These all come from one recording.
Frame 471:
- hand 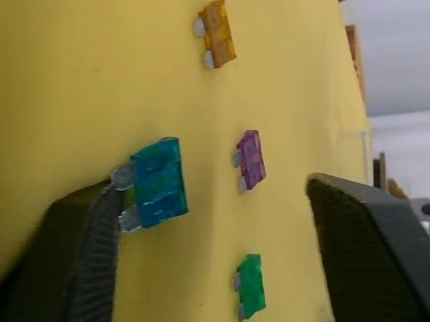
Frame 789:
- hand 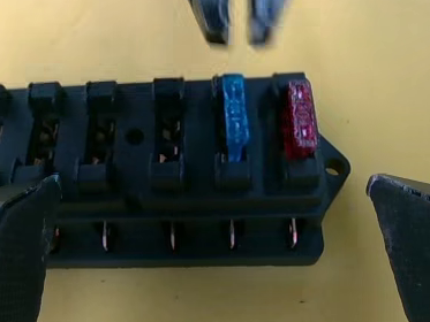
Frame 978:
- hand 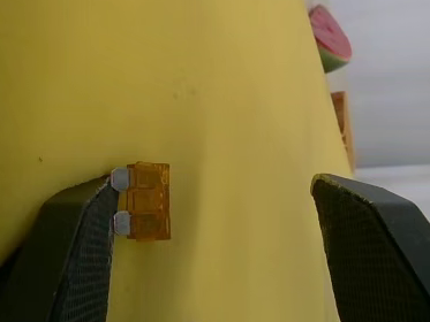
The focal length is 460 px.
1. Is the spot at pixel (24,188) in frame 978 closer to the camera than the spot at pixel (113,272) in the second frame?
Yes
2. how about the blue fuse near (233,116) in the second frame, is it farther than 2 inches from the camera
Yes
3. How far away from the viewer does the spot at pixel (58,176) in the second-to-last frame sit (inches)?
~4.2 inches
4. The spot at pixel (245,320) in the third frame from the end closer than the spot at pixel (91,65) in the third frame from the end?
No
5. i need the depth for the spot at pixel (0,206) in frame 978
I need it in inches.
~2.8 inches
